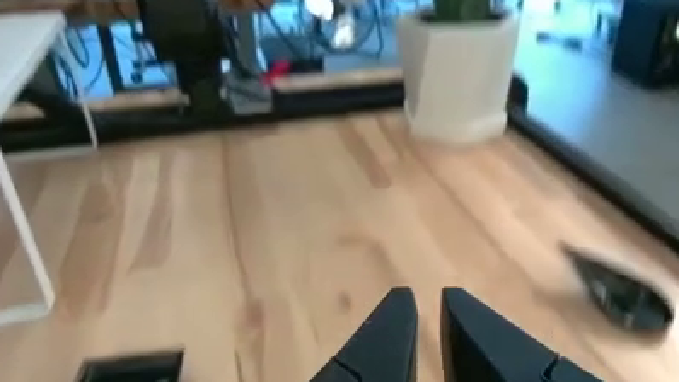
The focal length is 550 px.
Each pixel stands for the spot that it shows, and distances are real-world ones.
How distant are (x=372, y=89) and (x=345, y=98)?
0.147 feet

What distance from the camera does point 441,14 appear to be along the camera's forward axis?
0.622 m

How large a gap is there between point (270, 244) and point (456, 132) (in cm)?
27.4

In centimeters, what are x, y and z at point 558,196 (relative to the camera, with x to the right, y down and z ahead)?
(21.7, 0.6, 53.4)

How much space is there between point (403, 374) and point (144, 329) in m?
0.368

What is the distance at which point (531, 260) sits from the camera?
17.56 inches

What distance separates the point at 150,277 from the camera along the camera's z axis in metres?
0.453

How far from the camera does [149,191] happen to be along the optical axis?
1.907 feet

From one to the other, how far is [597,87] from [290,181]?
128.35 inches

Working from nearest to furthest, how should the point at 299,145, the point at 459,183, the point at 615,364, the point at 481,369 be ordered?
the point at 481,369
the point at 615,364
the point at 459,183
the point at 299,145

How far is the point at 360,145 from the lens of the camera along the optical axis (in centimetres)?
66.3

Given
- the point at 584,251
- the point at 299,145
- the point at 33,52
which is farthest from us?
the point at 299,145

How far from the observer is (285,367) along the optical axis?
1.179 ft

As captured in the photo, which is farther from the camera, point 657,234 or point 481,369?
point 657,234

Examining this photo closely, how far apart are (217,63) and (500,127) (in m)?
0.350

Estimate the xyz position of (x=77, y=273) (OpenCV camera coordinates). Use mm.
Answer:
(-210, 67, 464)

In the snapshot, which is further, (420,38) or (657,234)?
(420,38)

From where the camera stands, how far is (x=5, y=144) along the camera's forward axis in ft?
2.207

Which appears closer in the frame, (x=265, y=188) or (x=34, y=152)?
(x=265, y=188)

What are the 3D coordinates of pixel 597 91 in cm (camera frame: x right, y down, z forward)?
(156.5, -60.5, 327.3)

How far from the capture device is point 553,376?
6.6cm

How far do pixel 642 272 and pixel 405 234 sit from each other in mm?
197

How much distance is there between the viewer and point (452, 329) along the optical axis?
0.294ft
